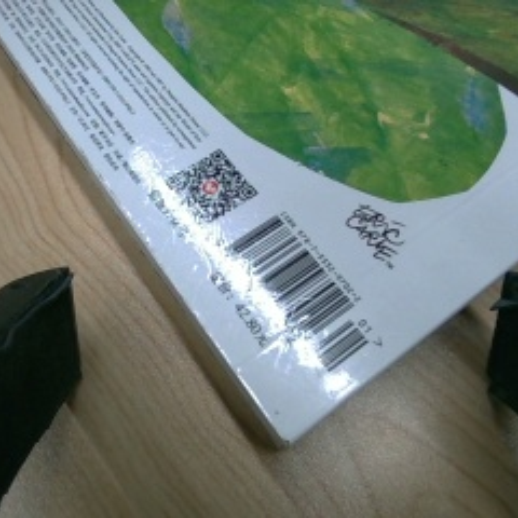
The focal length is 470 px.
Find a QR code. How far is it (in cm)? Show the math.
Pixel: (212, 186)
Edge pixels: (184, 203), (238, 171)
Apparent size = √((238 − 184)² + (203 − 171)²) = 63 px
Real size ≈ 1.2 cm
Depth = focal length × real size ÷ apparent size = 470 × 1.2 ÷ 63 = 9.0 cm
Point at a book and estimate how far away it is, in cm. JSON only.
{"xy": [342, 150], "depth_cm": 9.3}
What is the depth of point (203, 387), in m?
0.097
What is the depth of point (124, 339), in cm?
10.1
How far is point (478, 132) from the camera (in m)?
0.106
